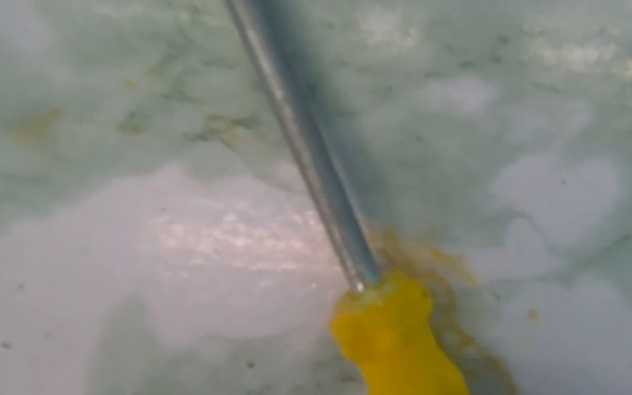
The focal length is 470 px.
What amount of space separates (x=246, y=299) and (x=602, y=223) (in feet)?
0.211

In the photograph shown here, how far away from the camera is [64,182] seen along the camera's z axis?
0.309 ft

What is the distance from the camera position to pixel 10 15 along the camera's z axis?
0.288 feet

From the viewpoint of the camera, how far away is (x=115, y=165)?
3.57 inches

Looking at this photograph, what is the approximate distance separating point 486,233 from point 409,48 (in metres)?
0.031

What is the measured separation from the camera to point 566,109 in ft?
0.220

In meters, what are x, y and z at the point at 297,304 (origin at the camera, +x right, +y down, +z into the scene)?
(-0.002, 0.018, 0.090)

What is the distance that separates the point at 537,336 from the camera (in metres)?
0.079

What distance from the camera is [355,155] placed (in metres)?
0.079

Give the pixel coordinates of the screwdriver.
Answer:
[406, 370]

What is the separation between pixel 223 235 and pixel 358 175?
0.026 metres

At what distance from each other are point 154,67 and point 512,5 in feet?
0.186

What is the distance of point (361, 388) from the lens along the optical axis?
0.091m

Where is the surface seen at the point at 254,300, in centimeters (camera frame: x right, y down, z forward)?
(-1.0, 1.7, 9.2)

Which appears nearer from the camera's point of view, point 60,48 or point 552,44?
point 552,44

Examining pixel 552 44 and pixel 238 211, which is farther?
pixel 238 211

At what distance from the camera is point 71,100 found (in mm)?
89
